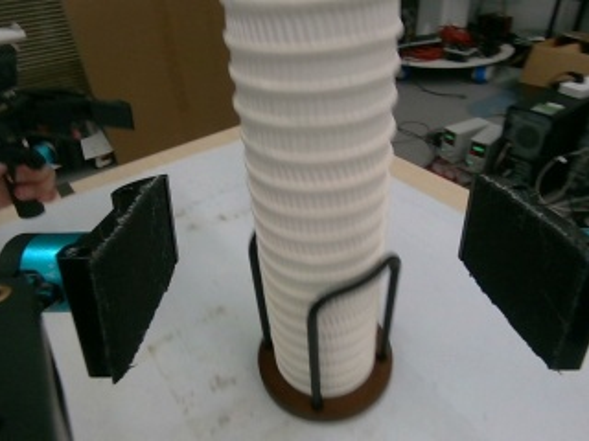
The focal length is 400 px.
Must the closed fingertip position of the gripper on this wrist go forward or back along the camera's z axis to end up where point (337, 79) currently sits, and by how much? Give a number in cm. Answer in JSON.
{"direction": "forward", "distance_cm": 4.4}

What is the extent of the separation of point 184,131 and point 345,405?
1.92 metres

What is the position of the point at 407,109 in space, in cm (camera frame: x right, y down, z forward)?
(66.9, -65.9, 237.4)

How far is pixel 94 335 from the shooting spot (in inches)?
2.87

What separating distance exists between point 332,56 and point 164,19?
1841 mm

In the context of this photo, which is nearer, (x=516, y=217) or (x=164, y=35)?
(x=516, y=217)

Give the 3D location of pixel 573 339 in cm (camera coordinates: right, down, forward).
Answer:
(5.2, 2.2, 7.5)

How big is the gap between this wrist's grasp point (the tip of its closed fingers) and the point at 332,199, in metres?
0.08

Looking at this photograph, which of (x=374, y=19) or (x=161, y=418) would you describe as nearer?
(x=374, y=19)

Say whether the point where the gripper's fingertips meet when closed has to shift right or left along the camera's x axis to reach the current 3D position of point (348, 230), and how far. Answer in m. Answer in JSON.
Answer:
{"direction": "right", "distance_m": 0.021}

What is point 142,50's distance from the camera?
1734 millimetres

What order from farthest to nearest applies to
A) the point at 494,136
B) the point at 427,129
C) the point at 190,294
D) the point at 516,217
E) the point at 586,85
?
the point at 427,129 > the point at 494,136 > the point at 586,85 > the point at 190,294 > the point at 516,217

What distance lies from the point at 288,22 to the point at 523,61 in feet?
10.67

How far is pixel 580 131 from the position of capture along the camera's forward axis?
4.835 ft

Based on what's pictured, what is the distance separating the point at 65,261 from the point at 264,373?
0.27 meters

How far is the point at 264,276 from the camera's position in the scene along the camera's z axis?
0.838ft

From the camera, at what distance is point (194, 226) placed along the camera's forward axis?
48.5 centimetres

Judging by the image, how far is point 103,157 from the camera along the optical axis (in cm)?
196.7

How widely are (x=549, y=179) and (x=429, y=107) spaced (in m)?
1.00

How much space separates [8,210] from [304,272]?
523 mm

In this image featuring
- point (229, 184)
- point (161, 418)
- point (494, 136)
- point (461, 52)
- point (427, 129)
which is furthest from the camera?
point (461, 52)

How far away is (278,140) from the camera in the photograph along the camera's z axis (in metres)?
0.18

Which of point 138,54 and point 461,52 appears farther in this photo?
point 461,52

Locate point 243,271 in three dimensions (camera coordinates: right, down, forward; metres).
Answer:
(-0.053, 0.053, 0.418)

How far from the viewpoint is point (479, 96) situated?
2.45 m

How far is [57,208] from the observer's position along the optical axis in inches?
21.31

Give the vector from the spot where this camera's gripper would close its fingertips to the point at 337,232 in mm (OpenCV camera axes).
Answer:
(15, 0, 90)
